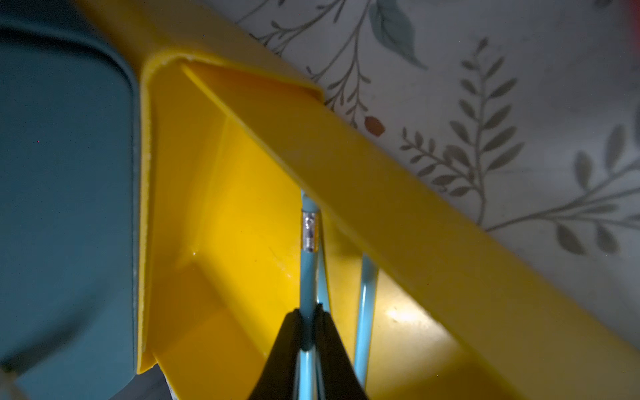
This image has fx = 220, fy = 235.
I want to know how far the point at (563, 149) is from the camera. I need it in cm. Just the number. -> 6.5
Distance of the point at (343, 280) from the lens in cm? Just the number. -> 11.8
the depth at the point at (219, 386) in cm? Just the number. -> 15.6
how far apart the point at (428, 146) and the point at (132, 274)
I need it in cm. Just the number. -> 11.6
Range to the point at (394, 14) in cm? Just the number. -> 8.2
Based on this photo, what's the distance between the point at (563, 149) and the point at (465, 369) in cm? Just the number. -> 8.7
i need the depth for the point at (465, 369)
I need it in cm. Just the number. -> 9.4
